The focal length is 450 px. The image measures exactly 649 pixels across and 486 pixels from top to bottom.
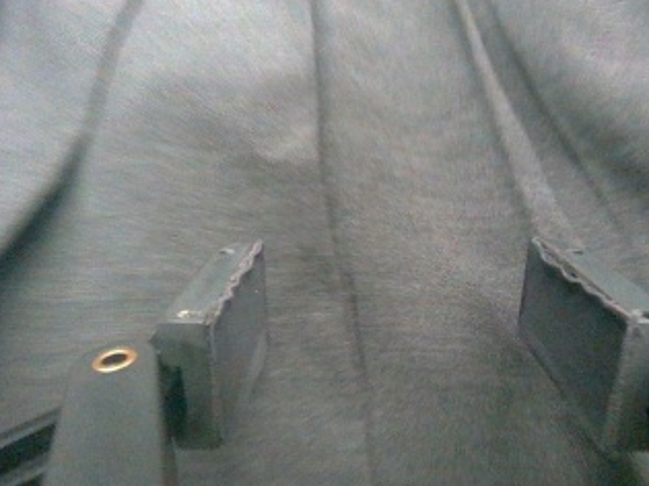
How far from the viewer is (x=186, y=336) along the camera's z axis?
6.9 cm

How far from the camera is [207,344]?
0.069 m

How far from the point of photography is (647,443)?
2.67 inches

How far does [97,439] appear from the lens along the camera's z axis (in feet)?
0.177

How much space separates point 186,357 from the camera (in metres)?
0.070

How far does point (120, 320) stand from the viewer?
12.6 cm

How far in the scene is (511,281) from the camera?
12.9 centimetres

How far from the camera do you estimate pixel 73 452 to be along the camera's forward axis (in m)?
0.052

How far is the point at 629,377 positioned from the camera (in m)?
0.066
